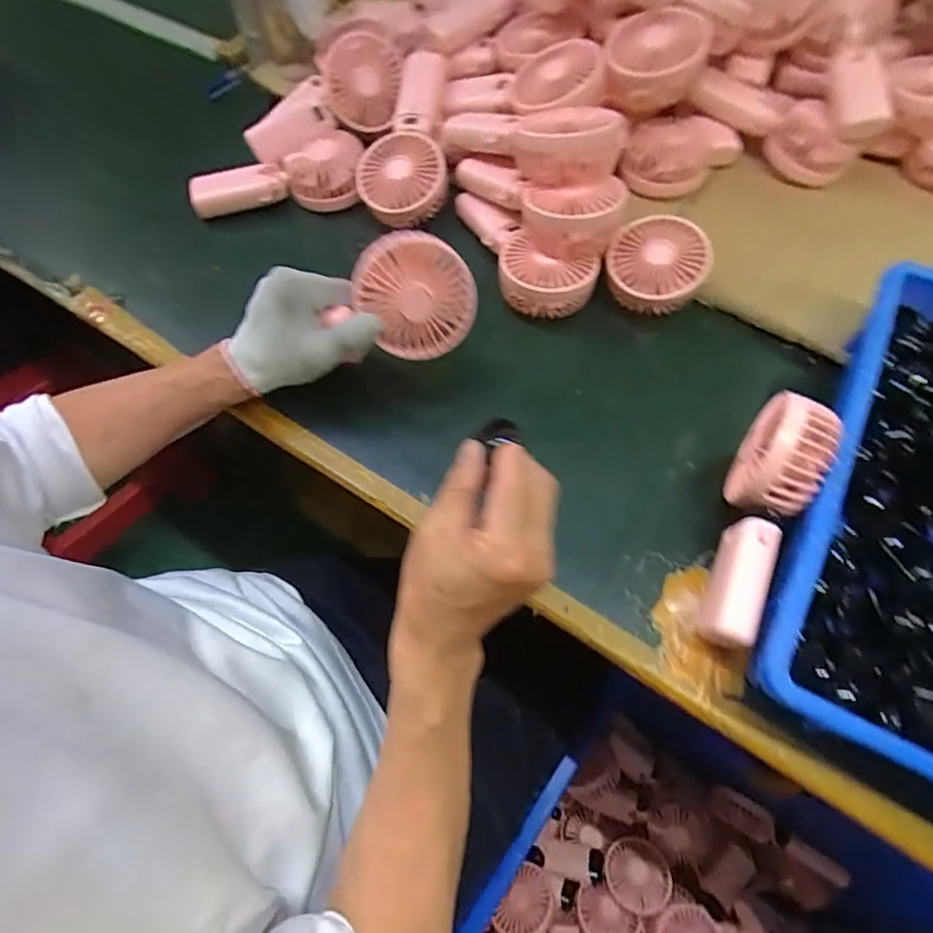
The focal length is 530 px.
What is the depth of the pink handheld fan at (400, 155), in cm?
58.0
